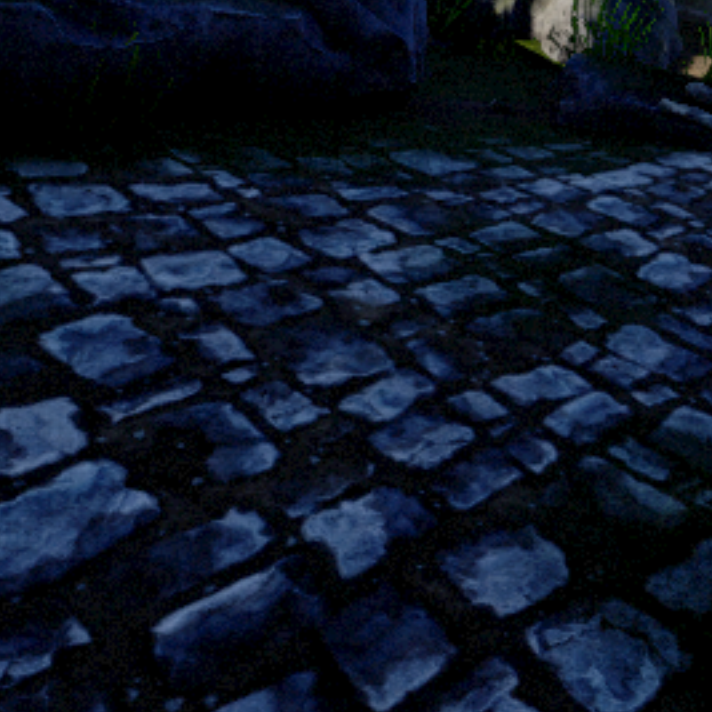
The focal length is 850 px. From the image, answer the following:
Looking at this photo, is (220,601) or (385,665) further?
(220,601)

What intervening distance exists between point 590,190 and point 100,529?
3366mm

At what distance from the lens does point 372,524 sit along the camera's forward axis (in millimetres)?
2289

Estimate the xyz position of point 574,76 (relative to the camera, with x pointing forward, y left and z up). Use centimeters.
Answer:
(645, -175, 225)

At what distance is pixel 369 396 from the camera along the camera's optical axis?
2795mm

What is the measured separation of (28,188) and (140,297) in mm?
904

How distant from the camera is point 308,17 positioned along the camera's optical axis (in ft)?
17.9

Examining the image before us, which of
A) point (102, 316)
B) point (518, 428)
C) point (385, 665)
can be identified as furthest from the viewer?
point (102, 316)

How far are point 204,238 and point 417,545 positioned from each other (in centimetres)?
185

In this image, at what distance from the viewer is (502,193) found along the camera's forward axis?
14.9ft

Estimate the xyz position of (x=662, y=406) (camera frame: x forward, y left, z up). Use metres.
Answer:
(2.88, -1.08, -0.18)

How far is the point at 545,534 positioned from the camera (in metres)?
2.30

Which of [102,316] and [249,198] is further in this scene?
[249,198]

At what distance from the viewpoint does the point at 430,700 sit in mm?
1916

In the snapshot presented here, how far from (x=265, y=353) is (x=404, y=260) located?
0.95 metres

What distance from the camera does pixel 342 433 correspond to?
2.61 metres

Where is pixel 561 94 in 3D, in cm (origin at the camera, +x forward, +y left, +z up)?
(667, -169, 216)

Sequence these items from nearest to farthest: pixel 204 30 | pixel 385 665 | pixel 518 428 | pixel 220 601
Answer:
pixel 385 665 → pixel 220 601 → pixel 518 428 → pixel 204 30

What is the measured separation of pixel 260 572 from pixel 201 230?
184cm

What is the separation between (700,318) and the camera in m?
3.49

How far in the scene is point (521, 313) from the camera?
3.36 metres

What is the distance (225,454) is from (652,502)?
1.22m

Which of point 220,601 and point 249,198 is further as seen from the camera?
point 249,198
